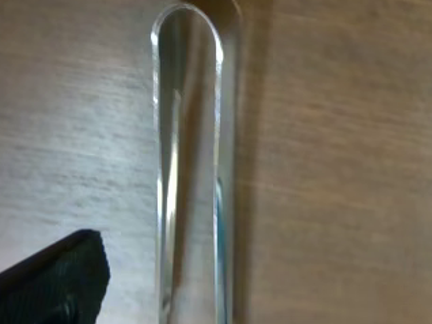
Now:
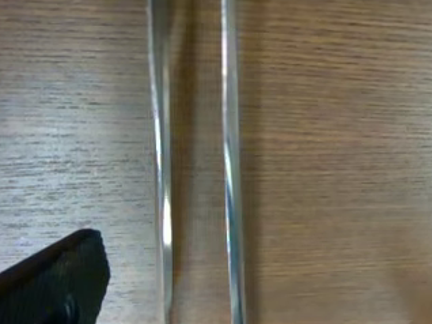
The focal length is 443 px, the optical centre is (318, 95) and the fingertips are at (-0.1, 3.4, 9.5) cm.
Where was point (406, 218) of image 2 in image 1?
[389, 278]
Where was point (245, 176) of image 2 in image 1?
[238, 215]
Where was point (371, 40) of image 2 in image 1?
[361, 118]
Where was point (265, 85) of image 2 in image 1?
[261, 142]
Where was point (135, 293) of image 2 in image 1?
[140, 294]
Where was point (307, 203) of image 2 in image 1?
[296, 248]
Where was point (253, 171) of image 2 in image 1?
[247, 212]
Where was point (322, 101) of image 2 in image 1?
[312, 163]
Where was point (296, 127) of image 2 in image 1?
[288, 182]
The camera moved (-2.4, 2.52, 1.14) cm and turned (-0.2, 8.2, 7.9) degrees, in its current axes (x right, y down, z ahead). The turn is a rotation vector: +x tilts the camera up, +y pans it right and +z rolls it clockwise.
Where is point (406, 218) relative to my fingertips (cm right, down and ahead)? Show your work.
Match in image 1: (389, 278)
Lens distortion: small
Without the rotation = (389, 278) rotated by (0.2, -8.2, -7.9) degrees = (349, 266)
Disparity in x = 349 - 406 = -57 px
Pixels from centre = 349 - 318 = 31 px
Depth = (focal length * move right - pixels from centre * move ahead) / disparity = (443 * (-2.4) - 31 * 1.14) / (-57) = (-1063.2 - 35.34) / (-57) = -1098.54 / (-57) = 19.3 cm
Right of the camera = (x - centre x) * depth / focal length = (406 - 318) * 19.3 / 443 = 3.8 cm
Down from the camera = (y - centre y) * depth / focal length = (218 - 95) * 19.3 / 443 = 5.4 cm
From the fingertips = (right, down, depth) - fingertips = (3.8, 5.4, 19.3) - (-0.1, 3.4, 9.5) = (3.9, 2.0, 9.8) cm
Between the fingers? no
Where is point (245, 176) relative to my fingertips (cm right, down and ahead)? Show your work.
Match in image 1: (238, 215)
Lens distortion: small
Without the rotation = (238, 215) rotated by (0.2, -8.2, -7.9) degrees = (189, 232)
Disparity in x = 189 - 245 = -56 px
Pixels from centre = 189 - 318 = -129 px
Depth = (focal length * move right - pixels from centre * move ahead) / disparity = (443 * (-2.4) - (-129) * 1.14) / (-56) = (-1063.2 - (-147.06)) / (-56) = -916.14 / (-56) = 16.4 cm
Right of the camera = (x - centre x) * depth / focal length = (245 - 318) * 16.4 / 443 = -2.7 cm
Down from the camera = (y - centre y) * depth / focal length = (176 - 95) * 16.4 / 443 = 3.0 cm
From the fingertips = (right, down, depth) - fingertips = (-2.7, 3.0, 16.4) - (-0.1, 3.4, 9.5) = (-2.6, -0.4, 6.9) cm
Between the fingers? no
